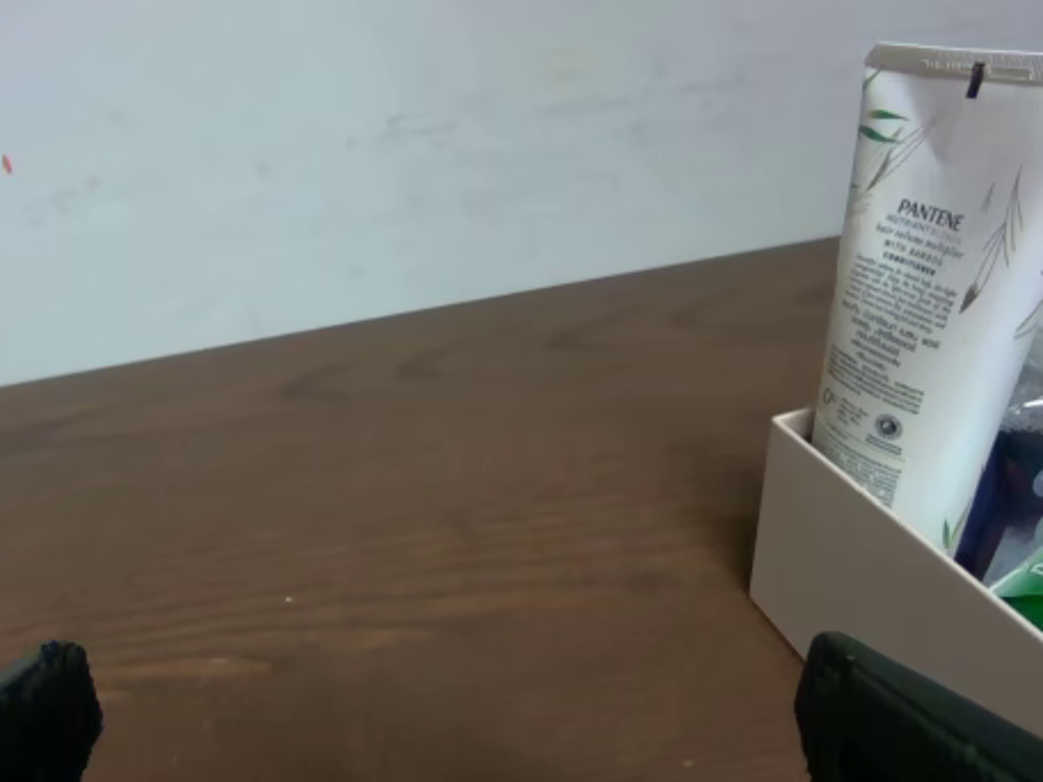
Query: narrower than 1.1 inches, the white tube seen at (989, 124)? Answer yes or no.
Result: no
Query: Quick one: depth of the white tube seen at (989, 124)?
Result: 18.7 centimetres.
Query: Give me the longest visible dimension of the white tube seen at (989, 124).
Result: Somewhere around 12.4 centimetres.
